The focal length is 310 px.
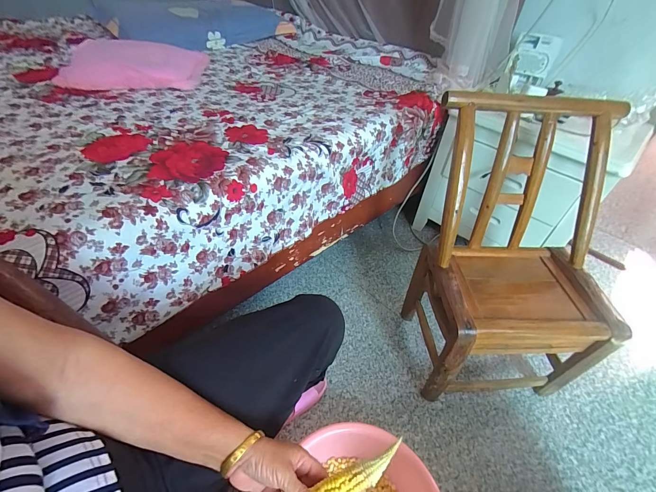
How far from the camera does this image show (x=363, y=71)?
1.15 meters

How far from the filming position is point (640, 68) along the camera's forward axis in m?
0.91

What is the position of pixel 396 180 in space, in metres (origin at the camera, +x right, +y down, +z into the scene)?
(0.234, -0.221, 1.043)

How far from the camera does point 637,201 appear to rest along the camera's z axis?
1.55 meters

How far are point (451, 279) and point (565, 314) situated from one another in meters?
0.25

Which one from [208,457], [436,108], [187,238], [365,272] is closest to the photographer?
[208,457]

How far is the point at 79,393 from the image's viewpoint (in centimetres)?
29.7

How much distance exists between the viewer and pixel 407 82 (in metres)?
1.08

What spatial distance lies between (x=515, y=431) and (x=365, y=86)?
3.567 ft

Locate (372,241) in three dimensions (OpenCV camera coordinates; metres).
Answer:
(0.179, -0.018, 1.228)

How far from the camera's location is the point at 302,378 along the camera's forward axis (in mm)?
445

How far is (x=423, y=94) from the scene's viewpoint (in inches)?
38.83

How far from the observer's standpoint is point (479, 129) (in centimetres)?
89.5

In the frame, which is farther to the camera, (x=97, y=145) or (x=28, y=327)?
(x=97, y=145)

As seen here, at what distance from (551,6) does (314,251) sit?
3.405ft

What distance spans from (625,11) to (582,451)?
1221mm

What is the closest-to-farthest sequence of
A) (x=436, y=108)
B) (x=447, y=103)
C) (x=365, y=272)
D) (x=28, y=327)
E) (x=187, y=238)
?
1. (x=28, y=327)
2. (x=187, y=238)
3. (x=447, y=103)
4. (x=436, y=108)
5. (x=365, y=272)

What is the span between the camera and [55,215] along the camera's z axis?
481mm

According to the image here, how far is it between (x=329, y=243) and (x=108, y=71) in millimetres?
853

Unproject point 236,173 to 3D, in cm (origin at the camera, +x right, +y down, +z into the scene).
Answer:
(-18.0, -14.3, 60.8)

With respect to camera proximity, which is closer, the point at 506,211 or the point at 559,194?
the point at 559,194

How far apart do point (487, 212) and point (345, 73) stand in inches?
29.87
